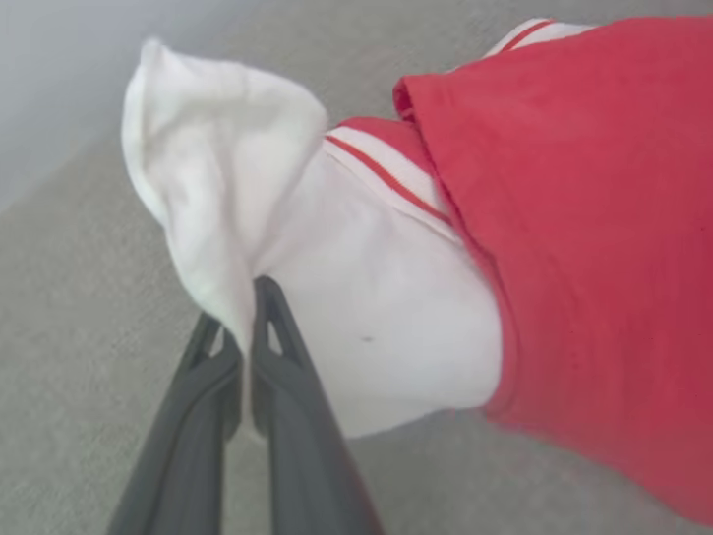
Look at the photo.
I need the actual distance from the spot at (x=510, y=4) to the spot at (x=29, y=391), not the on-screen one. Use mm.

Looks like 324 millimetres.

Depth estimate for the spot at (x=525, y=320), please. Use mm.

190 millimetres, roughly.

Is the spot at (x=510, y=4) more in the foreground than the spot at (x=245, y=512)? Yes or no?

No

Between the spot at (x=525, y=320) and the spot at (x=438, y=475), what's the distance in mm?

It comes to 66 millimetres.

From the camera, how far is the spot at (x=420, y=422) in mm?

The depth is 195 millimetres.

